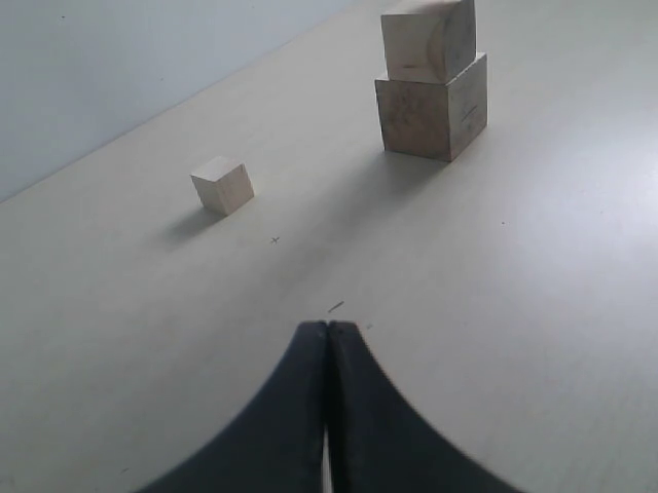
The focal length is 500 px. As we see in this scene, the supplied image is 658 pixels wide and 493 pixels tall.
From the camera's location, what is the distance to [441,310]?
1.080ft

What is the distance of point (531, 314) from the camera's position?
0.310 metres

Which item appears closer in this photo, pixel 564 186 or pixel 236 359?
pixel 236 359

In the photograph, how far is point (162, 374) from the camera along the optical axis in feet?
1.125

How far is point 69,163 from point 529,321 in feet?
1.984

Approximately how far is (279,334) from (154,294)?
0.128 m

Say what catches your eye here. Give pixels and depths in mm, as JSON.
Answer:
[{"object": "small cube", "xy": [223, 185], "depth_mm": 463}]

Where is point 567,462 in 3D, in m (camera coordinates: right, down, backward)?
(0.113, 0.113, -0.242)

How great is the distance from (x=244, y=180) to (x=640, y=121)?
0.354 m

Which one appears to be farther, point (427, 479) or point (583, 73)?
point (583, 73)

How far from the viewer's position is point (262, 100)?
69.4 cm

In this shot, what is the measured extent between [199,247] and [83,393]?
151 millimetres

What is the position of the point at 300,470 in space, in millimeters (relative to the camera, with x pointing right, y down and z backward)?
(-3, 31, -63)

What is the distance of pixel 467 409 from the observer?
274 millimetres

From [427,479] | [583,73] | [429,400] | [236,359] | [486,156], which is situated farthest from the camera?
[583,73]

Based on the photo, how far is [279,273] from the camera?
0.396 metres

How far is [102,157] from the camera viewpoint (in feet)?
2.191

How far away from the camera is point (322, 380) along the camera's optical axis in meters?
0.092
